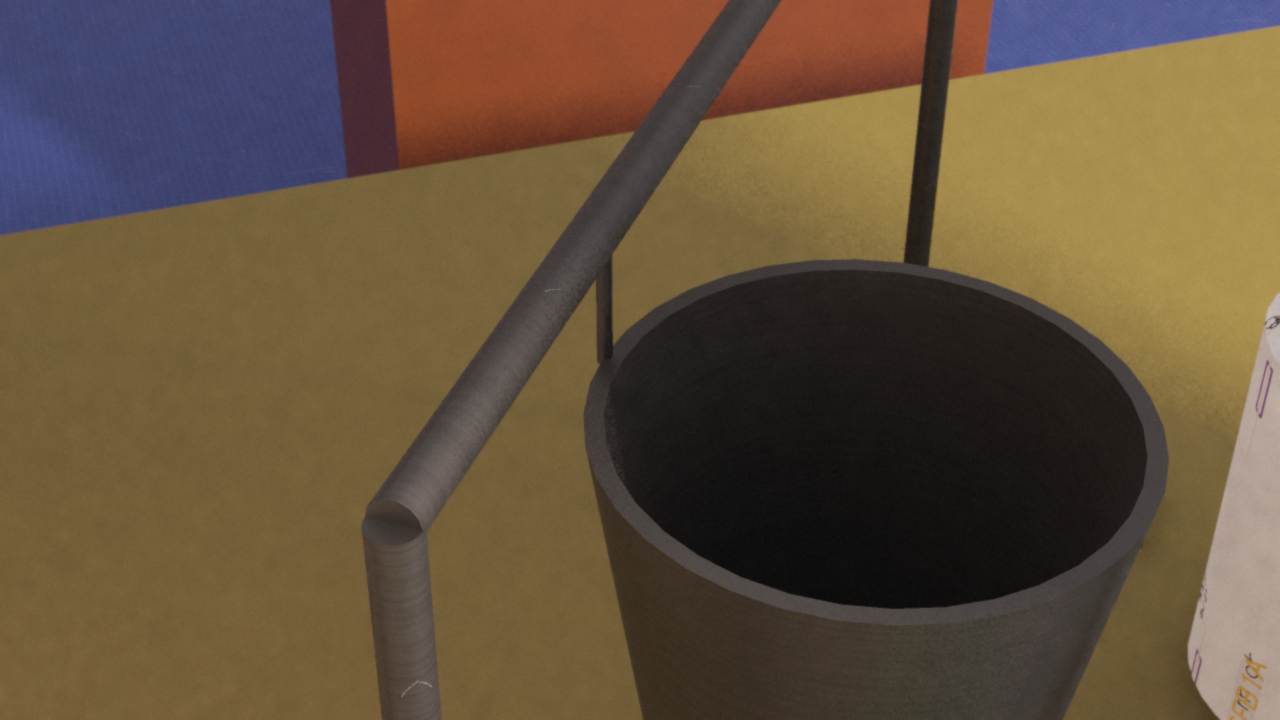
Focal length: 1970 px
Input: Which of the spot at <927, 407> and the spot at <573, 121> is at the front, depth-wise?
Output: The spot at <927, 407>.
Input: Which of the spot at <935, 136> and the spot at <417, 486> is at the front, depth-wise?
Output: The spot at <417, 486>.
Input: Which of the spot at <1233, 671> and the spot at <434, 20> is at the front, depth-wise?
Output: The spot at <1233, 671>.
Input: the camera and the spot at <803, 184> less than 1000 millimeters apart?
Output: Yes.
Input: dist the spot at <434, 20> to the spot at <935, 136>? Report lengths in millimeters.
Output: 909 millimeters.
